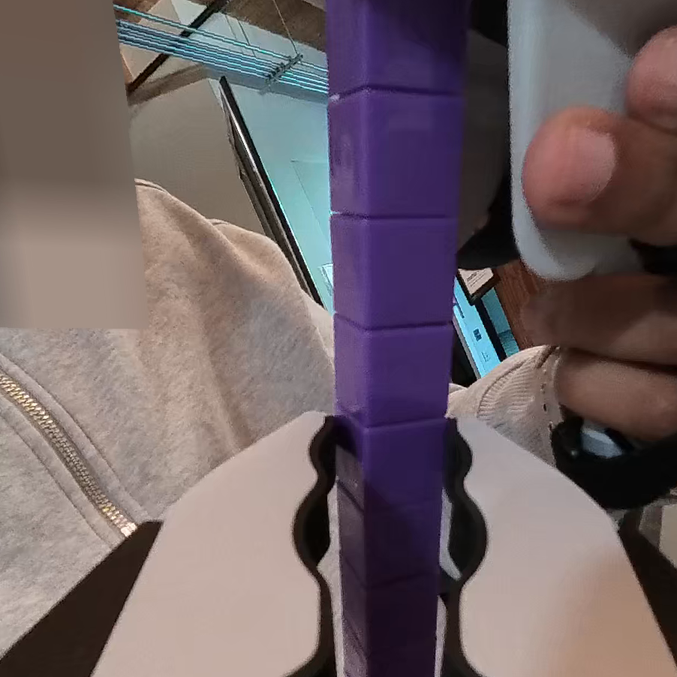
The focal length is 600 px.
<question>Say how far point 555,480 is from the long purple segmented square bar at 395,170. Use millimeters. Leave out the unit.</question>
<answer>61</answer>
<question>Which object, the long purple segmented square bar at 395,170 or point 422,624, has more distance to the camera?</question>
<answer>point 422,624</answer>
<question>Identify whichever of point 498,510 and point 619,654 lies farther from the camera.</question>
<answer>point 498,510</answer>
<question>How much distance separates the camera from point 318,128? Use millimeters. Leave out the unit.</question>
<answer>5405</answer>
